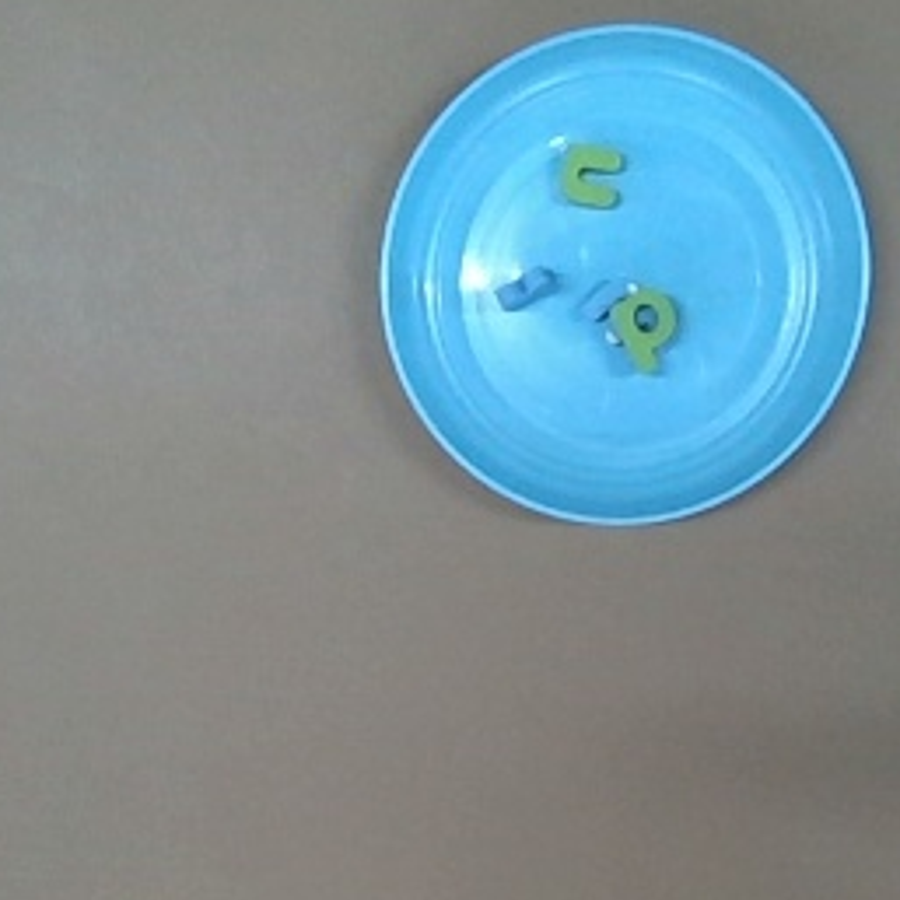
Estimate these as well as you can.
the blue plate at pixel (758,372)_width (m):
0.201
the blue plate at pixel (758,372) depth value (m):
0.574
